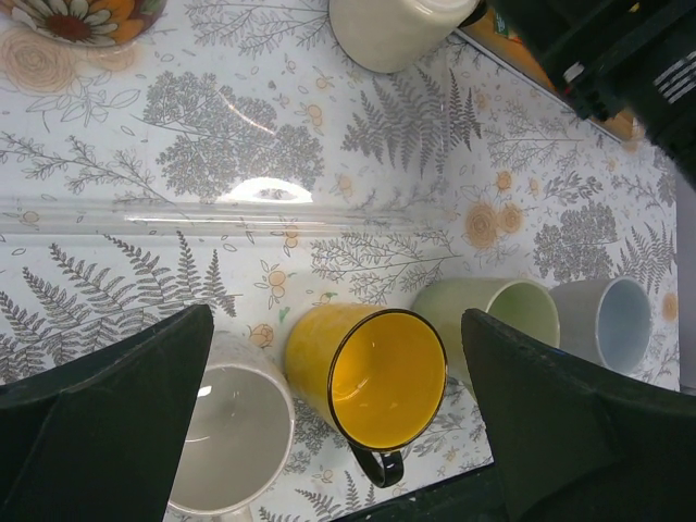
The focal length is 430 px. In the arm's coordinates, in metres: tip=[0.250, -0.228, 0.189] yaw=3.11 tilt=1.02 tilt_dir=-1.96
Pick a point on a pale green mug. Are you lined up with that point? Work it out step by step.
Pale green mug: at (518, 301)
Going straight down, the gripper lands at: (215, 299)
Offset right in the image ~ 0.220 m
Offset up in the image ~ -0.002 m
Image right, in the arm's axes = (cos(yaw), sin(yaw)) = (cos(3.11), sin(3.11)) = (-1.000, 0.032)
Image up, in the arm's axes = (-sin(yaw), cos(yaw)) = (-0.032, -1.000)
Move = offset right * image right + offset up * image up = 0.220 * (-1.000, 0.032) + (-0.002) * (-0.032, -1.000) = (-0.220, 0.009) m
New position = tip + move = (0.250, -0.228) + (-0.220, 0.009) = (0.030, -0.219) m
Distance to move = sqrt((-0.220)**2 + 0.009**2) = 0.220 m
Lined up (within 0.02 m)? 0.220 >= 0.02, so no
